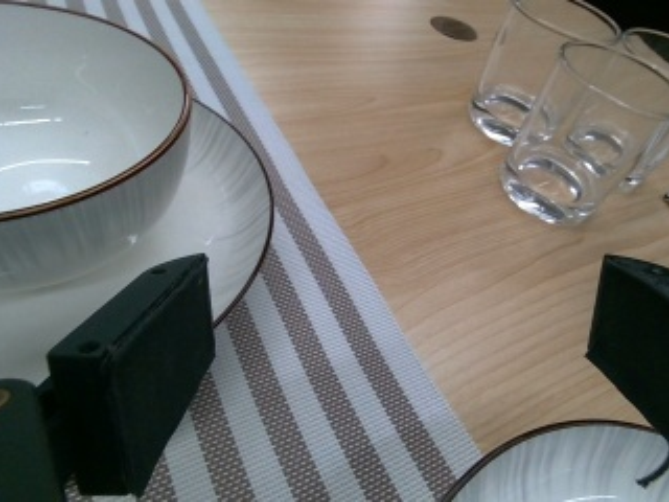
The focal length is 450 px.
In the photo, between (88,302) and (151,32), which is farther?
(151,32)

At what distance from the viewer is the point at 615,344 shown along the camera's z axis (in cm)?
8.9

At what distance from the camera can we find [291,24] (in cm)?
37.3

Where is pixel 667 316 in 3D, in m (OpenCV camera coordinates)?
(0.058, 0.011, 0.075)

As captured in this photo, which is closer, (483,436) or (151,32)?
(483,436)

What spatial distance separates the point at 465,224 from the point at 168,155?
0.170m

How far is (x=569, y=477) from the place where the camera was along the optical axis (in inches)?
5.83

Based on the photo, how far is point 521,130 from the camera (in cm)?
26.9

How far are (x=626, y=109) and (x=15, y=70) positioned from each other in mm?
265

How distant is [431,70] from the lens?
14.58 inches

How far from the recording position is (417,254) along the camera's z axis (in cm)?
23.6

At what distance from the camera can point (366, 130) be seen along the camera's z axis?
298 mm

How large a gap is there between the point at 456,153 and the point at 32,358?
255 millimetres

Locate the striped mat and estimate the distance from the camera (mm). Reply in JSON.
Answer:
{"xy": [327, 367], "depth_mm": 186}

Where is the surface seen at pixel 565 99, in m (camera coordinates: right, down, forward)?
(0.120, -0.079, 0.228)

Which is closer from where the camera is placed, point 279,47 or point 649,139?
point 649,139

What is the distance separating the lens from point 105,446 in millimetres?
66

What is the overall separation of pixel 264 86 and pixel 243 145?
0.110 metres
